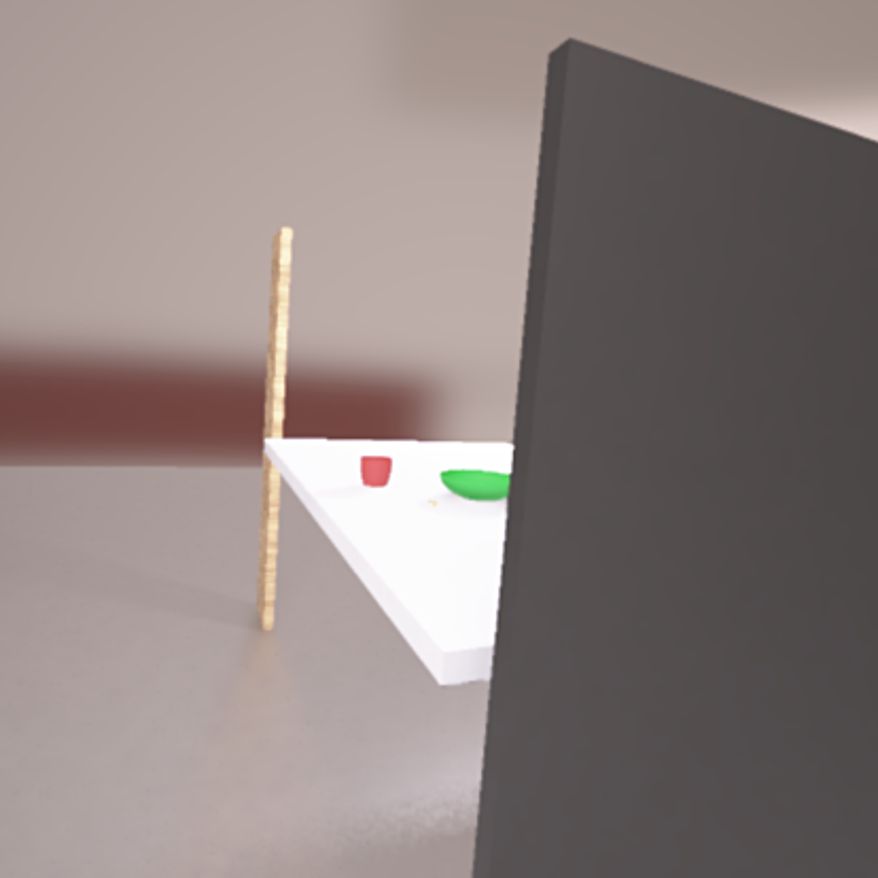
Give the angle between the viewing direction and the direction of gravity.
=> 83 degrees
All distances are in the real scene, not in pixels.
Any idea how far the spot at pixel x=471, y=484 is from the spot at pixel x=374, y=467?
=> 16.2cm
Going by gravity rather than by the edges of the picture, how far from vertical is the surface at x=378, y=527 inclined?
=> 90 degrees
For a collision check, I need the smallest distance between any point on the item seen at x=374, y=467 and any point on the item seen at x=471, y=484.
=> 7.6cm
